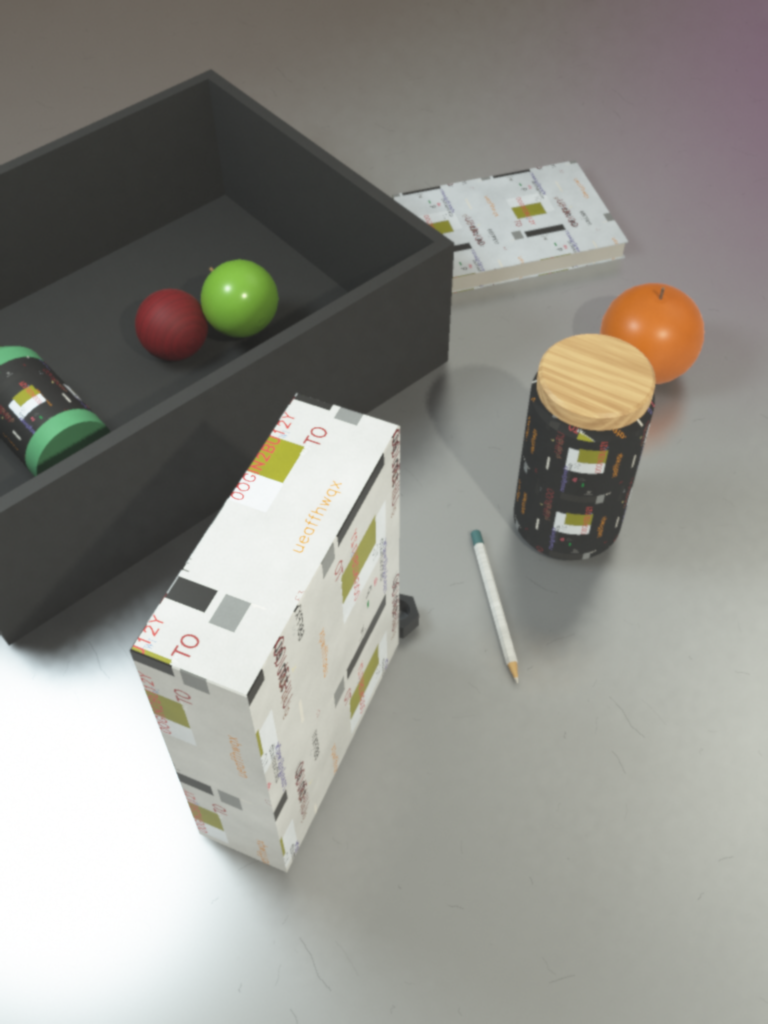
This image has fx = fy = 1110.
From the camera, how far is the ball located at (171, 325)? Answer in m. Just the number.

0.850

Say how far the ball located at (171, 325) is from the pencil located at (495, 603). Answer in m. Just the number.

0.330

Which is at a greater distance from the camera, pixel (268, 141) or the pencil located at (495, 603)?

pixel (268, 141)

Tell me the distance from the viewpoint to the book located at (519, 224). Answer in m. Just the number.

0.969

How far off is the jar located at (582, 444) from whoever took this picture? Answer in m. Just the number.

0.673

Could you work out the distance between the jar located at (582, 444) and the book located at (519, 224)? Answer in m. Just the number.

0.363

